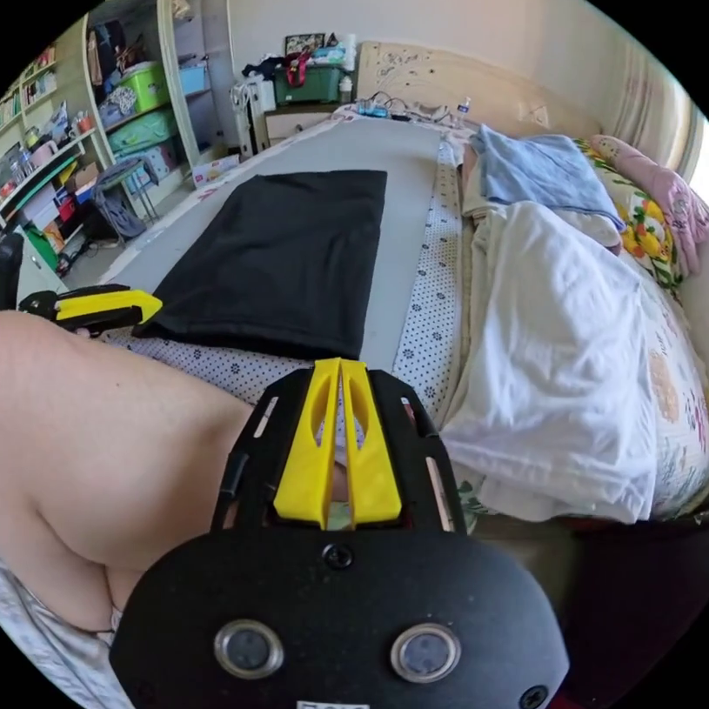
- nearest pick (the dotted sheet at (429, 327), the spot at pixel (555, 384)): the spot at pixel (555, 384)
- d(the spot at pixel (152, 344), the spot at pixel (204, 254)): 24 centimeters
- the spot at pixel (426, 255) depth estimate: 57 centimeters
- depth of the spot at pixel (555, 279): 37 centimeters
